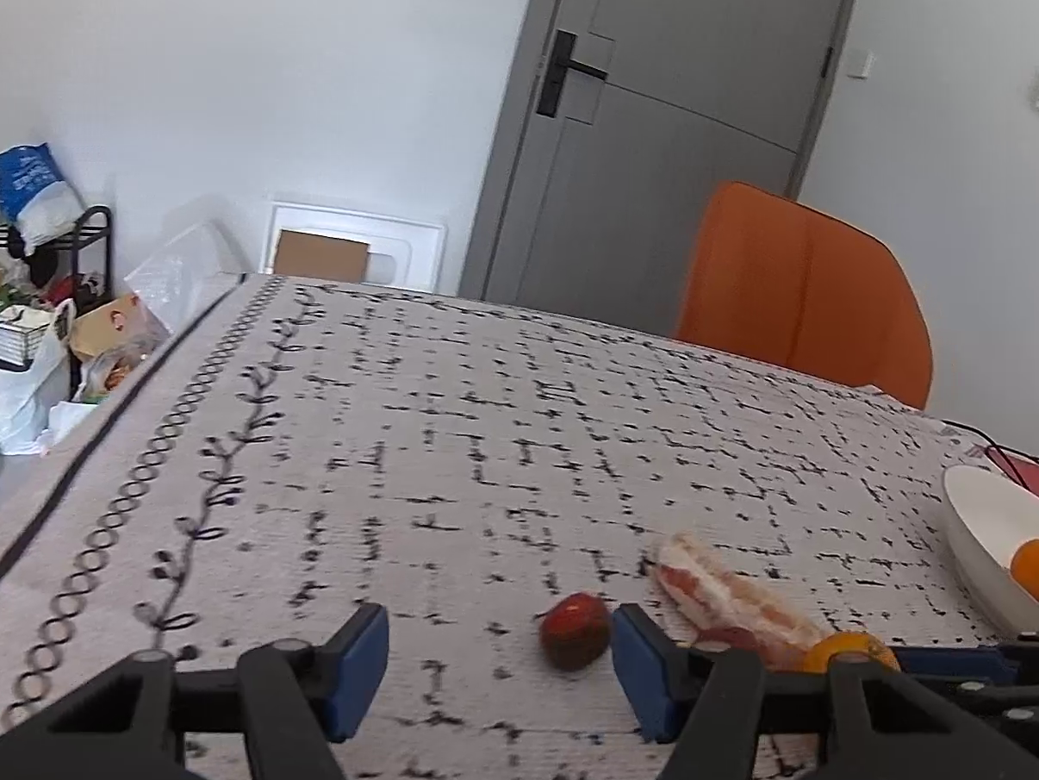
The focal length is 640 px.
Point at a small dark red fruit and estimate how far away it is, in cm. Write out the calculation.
Location: (575, 630)
Edges: (544, 653), (609, 610)
Size in the image = √((609 − 544)² + (653 − 610)²) = 78 px
Actual size ≈ 2.5 cm
Depth = focal length × actual size / size in the image = 640 × 2.5 / 78 = 20.5 cm
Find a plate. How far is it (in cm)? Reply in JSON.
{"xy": [991, 514], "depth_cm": 36.5}
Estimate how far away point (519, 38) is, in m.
1.36
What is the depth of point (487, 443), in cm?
31.1
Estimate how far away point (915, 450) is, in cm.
47.3
